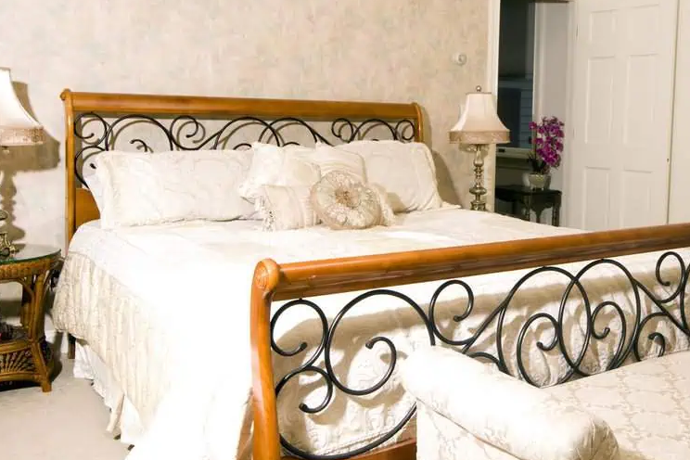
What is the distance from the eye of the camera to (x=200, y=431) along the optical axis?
1.61 m

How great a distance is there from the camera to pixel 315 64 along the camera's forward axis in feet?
13.3

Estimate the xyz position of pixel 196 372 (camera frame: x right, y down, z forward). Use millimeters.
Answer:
(-338, 323, 1717)

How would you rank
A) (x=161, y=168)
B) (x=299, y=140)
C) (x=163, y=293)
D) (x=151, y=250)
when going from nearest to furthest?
(x=163, y=293), (x=151, y=250), (x=161, y=168), (x=299, y=140)

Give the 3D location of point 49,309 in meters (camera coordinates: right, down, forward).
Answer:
(-1.37, 0.37, 3.51)

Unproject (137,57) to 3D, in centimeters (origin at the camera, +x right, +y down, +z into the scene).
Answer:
(-97, -81, 353)

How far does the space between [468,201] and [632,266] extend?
2423mm

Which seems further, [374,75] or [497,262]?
[374,75]

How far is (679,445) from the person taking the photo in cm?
164

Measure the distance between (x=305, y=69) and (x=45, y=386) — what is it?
2.03 metres

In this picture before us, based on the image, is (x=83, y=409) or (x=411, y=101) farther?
(x=411, y=101)

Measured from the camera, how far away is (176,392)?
1716 millimetres

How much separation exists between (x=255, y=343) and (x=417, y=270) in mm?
410

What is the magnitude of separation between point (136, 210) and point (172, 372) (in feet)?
4.57

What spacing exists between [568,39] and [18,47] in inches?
142

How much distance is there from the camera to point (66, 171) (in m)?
3.39

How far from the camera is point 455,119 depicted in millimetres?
4654

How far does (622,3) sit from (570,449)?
4185mm

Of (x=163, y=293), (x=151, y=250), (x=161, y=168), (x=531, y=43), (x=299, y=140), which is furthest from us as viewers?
(x=531, y=43)

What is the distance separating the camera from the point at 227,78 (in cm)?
378

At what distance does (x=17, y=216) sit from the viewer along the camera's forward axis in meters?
3.38

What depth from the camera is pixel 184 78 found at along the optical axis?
12.0 feet

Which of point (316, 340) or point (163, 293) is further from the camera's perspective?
point (163, 293)
